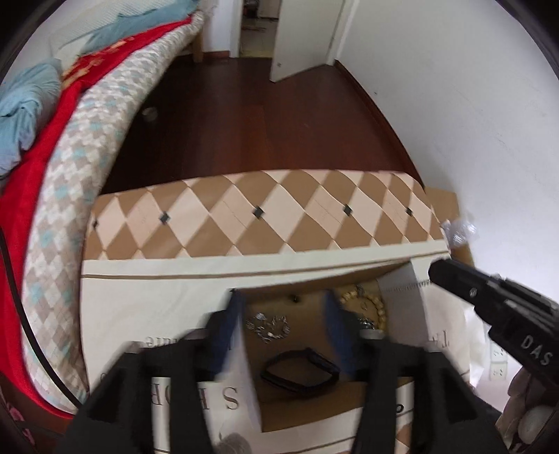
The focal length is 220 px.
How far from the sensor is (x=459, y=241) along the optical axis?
63.0 cm

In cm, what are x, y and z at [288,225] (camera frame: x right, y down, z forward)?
(0.9, -1.5, 26.4)

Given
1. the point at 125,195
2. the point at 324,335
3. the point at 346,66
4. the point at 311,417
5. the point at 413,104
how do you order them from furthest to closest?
the point at 346,66, the point at 413,104, the point at 125,195, the point at 324,335, the point at 311,417

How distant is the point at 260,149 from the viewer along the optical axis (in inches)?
35.66

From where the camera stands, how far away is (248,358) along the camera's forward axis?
0.641 feet

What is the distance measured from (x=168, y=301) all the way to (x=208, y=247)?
79mm

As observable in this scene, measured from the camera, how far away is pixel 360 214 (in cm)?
28.6

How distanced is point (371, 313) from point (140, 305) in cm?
27.3

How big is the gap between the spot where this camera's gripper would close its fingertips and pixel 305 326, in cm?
11.0

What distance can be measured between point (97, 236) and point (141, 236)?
80 millimetres

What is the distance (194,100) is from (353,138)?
37.72 inches

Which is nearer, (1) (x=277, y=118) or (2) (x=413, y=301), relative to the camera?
(2) (x=413, y=301)

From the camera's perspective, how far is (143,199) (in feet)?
0.81

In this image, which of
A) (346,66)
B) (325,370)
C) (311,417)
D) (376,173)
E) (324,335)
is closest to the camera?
(311,417)

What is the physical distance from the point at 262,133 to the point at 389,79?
0.89 meters

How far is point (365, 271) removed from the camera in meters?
0.19

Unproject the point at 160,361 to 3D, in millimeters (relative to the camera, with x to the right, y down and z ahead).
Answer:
(-48, 49, 64)

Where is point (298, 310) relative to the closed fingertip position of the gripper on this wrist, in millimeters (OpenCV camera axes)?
(19, 45, 93)

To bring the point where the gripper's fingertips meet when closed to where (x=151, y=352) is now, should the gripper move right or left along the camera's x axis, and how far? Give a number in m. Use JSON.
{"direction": "left", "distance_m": 0.053}

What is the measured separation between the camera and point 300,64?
4.056 ft

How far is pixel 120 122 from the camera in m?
0.35

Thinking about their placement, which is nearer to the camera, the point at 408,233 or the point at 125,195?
the point at 125,195

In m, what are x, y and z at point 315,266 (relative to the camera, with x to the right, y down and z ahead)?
(0.040, 0.034, 0.248)

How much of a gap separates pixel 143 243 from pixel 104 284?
0.08 metres

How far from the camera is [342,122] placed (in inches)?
43.15

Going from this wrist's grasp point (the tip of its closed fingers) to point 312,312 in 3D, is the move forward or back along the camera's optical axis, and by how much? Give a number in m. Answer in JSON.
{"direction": "forward", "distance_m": 0.095}
